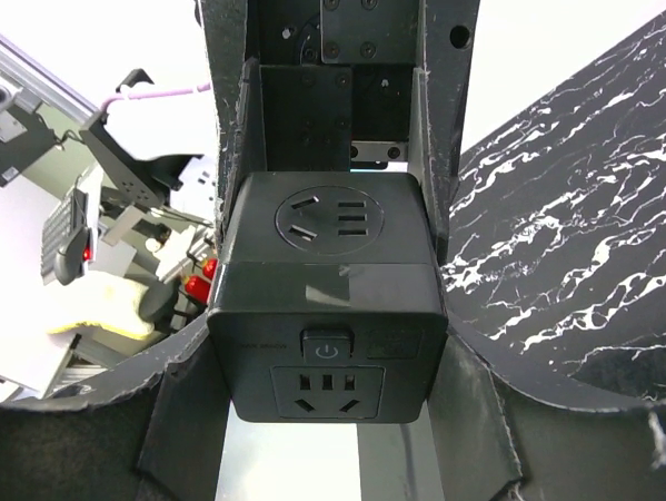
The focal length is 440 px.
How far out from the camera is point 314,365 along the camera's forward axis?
116 mm

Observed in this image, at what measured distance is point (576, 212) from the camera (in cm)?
50.4

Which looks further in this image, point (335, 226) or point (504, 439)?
point (335, 226)

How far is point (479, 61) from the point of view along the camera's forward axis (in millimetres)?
691

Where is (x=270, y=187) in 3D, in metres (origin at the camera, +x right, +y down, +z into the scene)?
(-0.020, -0.020, 0.137)

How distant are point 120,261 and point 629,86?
2717 millimetres

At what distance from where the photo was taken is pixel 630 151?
49.8 centimetres

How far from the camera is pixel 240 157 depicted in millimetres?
145

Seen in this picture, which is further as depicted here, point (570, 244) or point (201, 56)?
point (201, 56)

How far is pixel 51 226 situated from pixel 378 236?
0.99 m

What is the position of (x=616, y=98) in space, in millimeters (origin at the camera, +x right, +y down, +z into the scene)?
(369, -198, 560)

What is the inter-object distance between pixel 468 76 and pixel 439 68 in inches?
0.44

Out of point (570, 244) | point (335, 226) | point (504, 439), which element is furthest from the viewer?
point (570, 244)

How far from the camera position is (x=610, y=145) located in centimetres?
52.3

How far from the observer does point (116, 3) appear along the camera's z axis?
2.103 ft

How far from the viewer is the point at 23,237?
228.5 cm

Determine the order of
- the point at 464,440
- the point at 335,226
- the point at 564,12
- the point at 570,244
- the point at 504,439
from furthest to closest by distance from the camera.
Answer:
the point at 564,12, the point at 570,244, the point at 335,226, the point at 464,440, the point at 504,439

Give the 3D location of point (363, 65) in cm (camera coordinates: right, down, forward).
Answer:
(1.3, -7.8, 18.2)

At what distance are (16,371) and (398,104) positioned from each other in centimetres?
231.2

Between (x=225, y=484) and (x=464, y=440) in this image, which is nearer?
(x=464, y=440)

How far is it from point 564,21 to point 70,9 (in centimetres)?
74.7

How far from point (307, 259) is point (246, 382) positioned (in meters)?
0.04

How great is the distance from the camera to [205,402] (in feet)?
0.35
